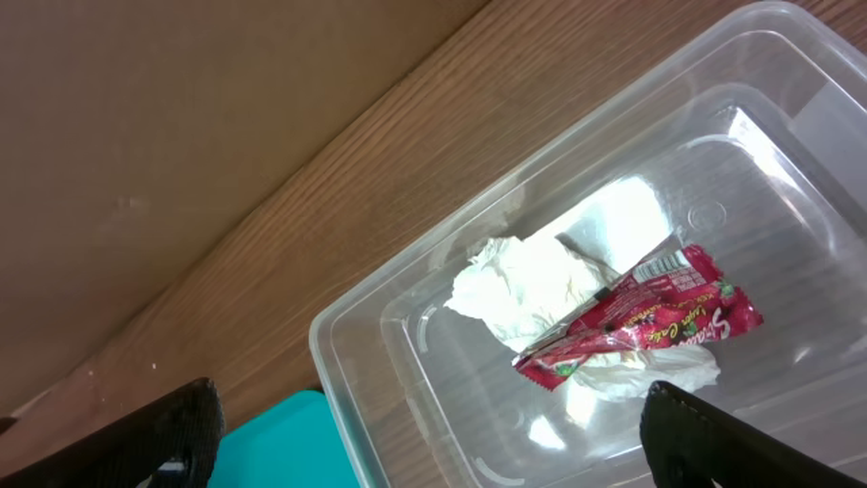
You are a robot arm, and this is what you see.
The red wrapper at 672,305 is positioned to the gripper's right.
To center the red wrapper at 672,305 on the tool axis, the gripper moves 137mm right and 64mm down.
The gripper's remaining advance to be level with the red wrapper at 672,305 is 140mm.
